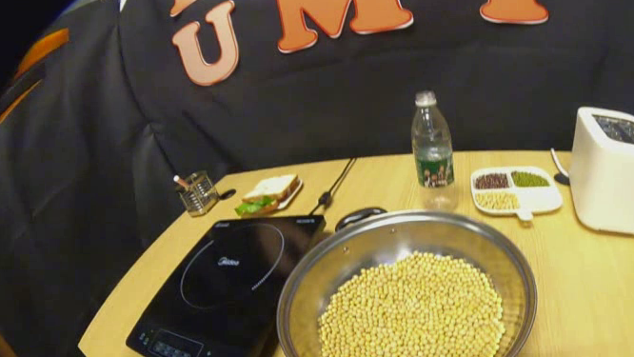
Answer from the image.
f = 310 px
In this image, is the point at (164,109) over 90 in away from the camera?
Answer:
no
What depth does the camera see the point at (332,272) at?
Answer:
35.0 cm
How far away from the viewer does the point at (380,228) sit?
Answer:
36.1 cm
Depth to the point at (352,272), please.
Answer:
35.6 cm
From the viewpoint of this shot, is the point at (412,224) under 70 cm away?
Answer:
yes
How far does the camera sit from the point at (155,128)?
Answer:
111.6 cm
